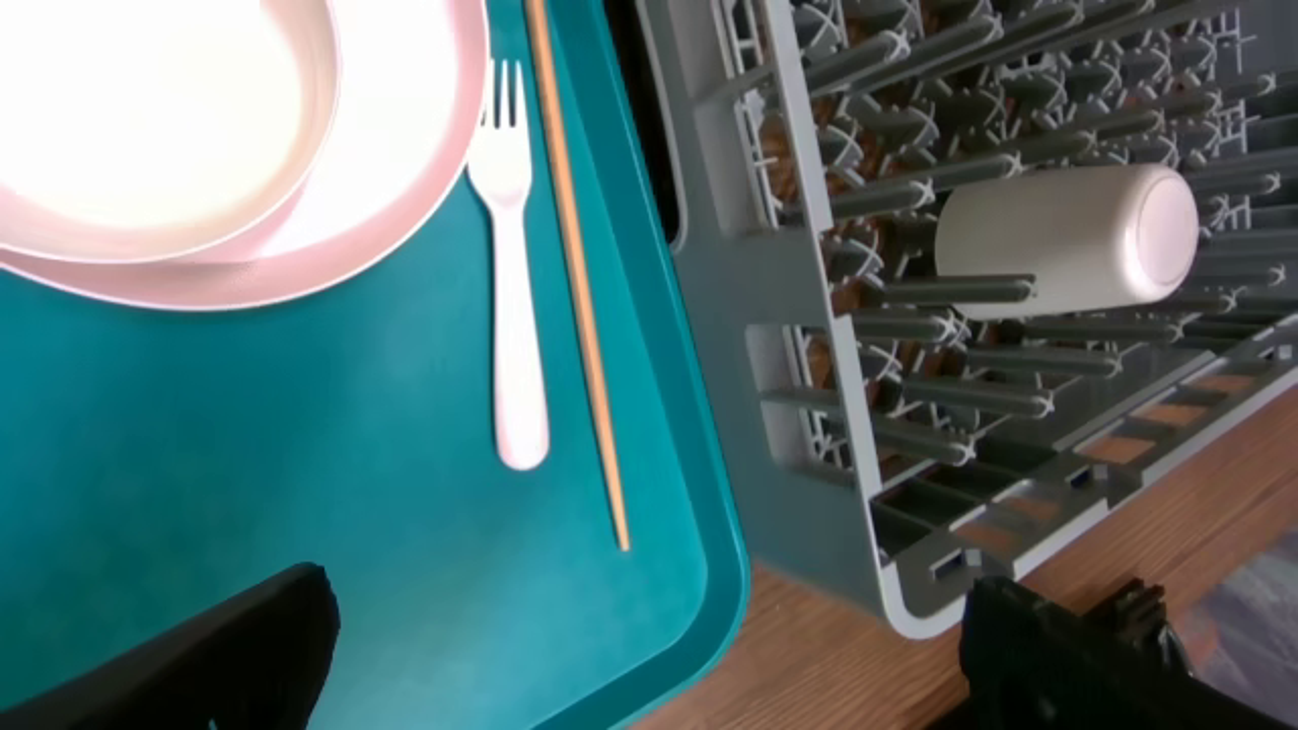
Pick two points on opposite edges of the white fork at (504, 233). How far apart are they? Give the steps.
True size ~ 16.2 cm
Opposite edges: (493, 61), (520, 468)
Size in pixels = sqrt((520 - 493)**2 + (468 - 61)**2) = 408 px
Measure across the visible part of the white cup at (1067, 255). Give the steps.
True size ~ 6.2 cm
Opposite edges: (1059, 171), (1073, 310)
Size in pixels = sqrt((1073 - 1059)**2 + (310 - 171)**2) = 140 px
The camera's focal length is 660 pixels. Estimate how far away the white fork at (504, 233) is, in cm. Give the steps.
Depth = focal length * true size / size in pixels = 660 * 16.2 / 408 = 26.2 cm
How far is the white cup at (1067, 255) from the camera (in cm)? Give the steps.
Depth = focal length * true size / size in pixels = 660 * 6.2 / 140 = 29.2 cm
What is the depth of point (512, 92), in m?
0.260
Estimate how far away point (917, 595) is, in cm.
26.7
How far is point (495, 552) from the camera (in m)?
0.277
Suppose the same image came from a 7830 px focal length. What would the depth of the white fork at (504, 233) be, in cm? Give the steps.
Depth = focal length * true size / size in pixels = 7830 * 16.2 / 408 = 310.9 cm
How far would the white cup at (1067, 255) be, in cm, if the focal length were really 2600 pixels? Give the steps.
Depth = focal length * true size / size in pixels = 2600 * 6.2 / 140 = 115.1 cm
